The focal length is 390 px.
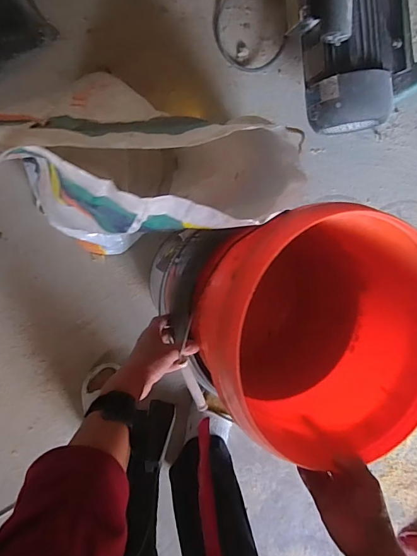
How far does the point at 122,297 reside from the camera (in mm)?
919

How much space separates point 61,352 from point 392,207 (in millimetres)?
893

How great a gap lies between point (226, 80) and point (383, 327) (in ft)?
2.124

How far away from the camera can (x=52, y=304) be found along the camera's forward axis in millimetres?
907

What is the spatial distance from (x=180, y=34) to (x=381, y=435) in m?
0.873

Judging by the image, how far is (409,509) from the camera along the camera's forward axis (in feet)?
3.660

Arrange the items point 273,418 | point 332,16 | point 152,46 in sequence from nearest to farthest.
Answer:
1. point 273,418
2. point 332,16
3. point 152,46

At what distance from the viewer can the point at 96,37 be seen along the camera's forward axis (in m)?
0.835

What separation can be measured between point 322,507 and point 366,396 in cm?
17.2

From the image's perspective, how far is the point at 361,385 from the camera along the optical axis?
0.601 metres

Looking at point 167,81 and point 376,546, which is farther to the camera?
point 167,81

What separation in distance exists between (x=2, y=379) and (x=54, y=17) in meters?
0.815

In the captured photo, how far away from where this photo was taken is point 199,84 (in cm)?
87.1

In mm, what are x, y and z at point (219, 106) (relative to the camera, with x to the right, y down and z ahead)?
(26, -398, 886)

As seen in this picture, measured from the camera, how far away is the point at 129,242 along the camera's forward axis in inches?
34.28

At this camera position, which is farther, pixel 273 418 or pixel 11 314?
pixel 11 314

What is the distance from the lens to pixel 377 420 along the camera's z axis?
51.7 cm

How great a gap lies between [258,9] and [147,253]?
2.037 feet

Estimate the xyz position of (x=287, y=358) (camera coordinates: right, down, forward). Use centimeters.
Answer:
(15.4, 15.6, 78.0)

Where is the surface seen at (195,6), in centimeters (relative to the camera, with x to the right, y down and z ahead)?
(-2.9, -61.7, 85.6)

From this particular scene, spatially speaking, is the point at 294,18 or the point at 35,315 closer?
the point at 294,18

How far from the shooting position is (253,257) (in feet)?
1.378

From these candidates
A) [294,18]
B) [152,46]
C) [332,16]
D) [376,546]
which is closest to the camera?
[376,546]
